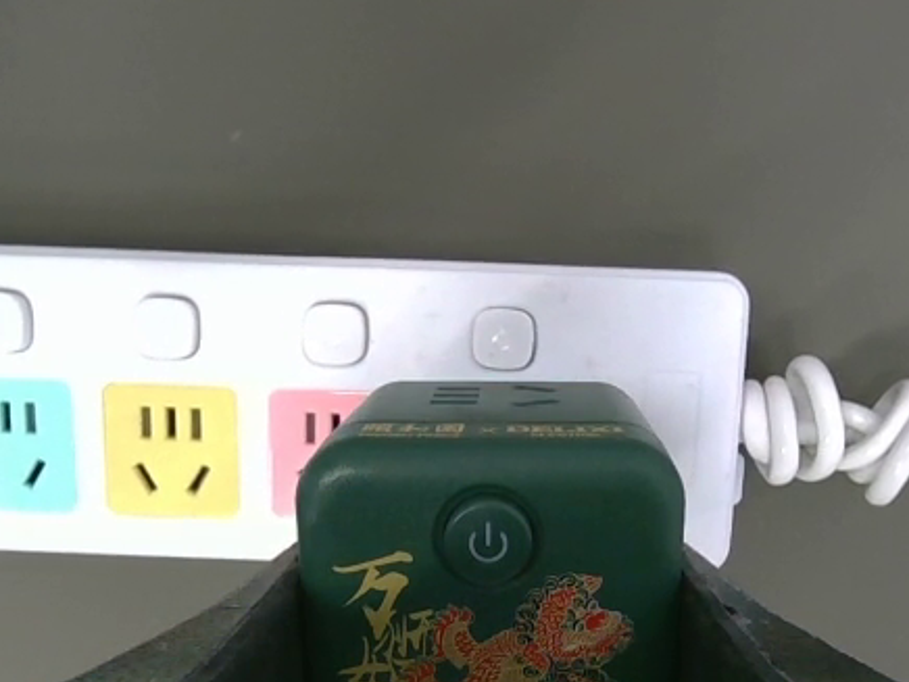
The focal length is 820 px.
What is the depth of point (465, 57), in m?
0.22
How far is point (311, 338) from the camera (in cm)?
20.2
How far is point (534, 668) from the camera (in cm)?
12.0
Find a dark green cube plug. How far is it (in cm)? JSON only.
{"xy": [495, 605], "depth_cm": 11.8}
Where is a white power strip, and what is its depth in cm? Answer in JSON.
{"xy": [267, 295], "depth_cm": 20.1}
